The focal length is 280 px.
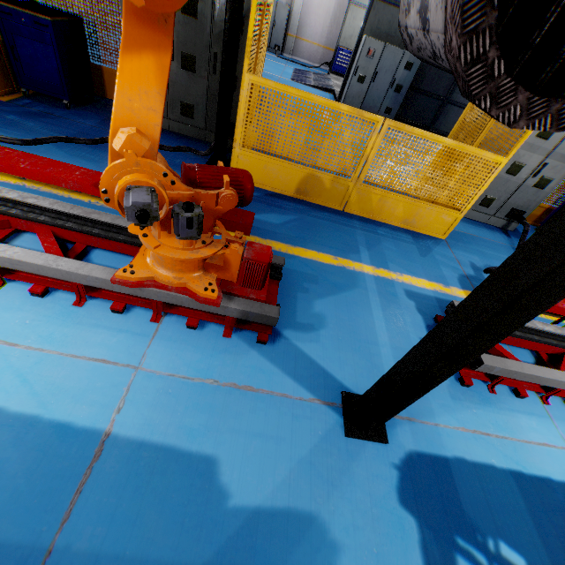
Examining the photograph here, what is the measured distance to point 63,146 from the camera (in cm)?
411

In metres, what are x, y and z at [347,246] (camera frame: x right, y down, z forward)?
(0.96, -0.53, 4.19)

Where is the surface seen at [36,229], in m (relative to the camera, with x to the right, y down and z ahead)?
(-2.34, -0.50, 2.69)

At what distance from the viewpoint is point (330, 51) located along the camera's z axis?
17.5 meters

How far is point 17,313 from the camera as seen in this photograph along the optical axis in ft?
7.41

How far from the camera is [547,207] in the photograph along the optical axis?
6.72 m

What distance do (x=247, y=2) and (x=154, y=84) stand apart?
3.82 metres

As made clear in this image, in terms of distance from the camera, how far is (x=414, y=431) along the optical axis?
243cm

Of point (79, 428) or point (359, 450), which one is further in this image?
point (359, 450)

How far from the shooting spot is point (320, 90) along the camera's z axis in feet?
41.1

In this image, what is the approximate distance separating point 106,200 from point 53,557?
199 cm

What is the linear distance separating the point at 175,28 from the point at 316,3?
56.3ft

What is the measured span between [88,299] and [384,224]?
448 cm

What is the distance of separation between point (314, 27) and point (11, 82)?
1807cm

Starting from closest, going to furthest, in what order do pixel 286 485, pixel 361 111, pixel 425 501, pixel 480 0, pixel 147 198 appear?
pixel 480 0 → pixel 147 198 → pixel 286 485 → pixel 425 501 → pixel 361 111

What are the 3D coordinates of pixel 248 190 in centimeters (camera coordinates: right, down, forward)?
(-27, -73, 225)

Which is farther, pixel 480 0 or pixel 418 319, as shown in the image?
pixel 418 319

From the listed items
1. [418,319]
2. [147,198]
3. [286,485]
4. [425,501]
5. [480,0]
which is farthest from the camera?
[418,319]

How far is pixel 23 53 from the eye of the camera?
4.48m

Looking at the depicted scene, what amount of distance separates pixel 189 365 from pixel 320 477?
4.25 ft

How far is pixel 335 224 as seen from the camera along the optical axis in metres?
4.56

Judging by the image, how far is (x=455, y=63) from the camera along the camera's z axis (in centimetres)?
65

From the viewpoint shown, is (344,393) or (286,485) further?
(344,393)
